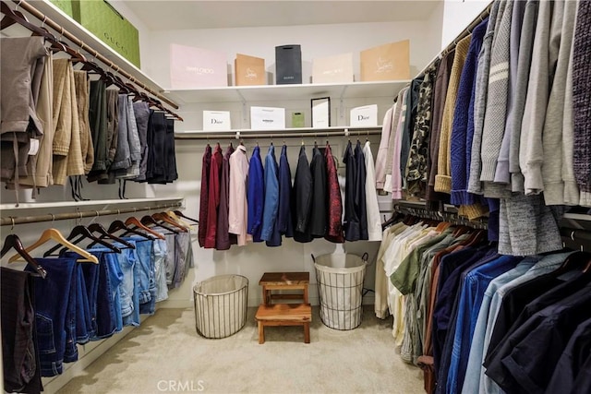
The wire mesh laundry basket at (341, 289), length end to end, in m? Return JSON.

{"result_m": 0.53}

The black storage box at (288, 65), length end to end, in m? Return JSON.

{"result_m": 0.28}

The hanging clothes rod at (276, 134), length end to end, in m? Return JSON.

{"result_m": 1.53}

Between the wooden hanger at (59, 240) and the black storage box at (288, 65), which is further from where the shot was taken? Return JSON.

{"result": "black storage box"}

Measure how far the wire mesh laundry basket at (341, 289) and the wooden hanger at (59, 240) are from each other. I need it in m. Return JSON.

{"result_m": 1.62}

